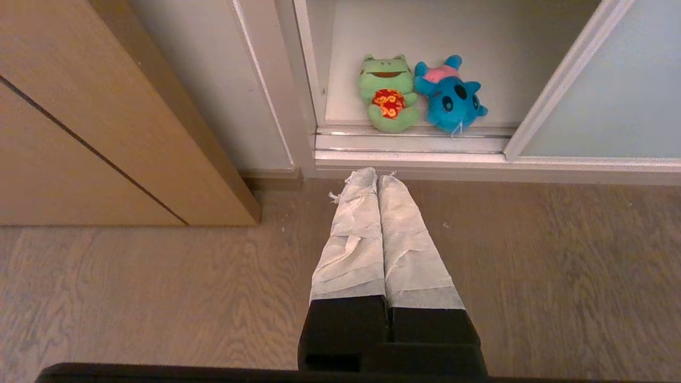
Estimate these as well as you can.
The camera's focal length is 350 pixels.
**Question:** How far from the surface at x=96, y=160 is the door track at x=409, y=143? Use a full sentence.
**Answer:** The segment joining the door track at x=409, y=143 and the surface at x=96, y=160 has a length of 579 mm.

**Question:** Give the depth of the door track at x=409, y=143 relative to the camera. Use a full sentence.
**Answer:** The camera depth at the door track at x=409, y=143 is 768 mm.

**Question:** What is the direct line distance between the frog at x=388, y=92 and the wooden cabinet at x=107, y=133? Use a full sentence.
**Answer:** Going straight from the frog at x=388, y=92 to the wooden cabinet at x=107, y=133 covers 513 mm.

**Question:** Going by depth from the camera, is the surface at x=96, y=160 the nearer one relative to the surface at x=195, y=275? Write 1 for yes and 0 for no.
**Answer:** 1

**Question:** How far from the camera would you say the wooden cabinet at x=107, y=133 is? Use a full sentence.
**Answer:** The wooden cabinet at x=107, y=133 has a depth from the camera of 442 mm.

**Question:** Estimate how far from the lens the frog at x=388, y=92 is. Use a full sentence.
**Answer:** In this image, the depth of the frog at x=388, y=92 is roughly 730 mm.

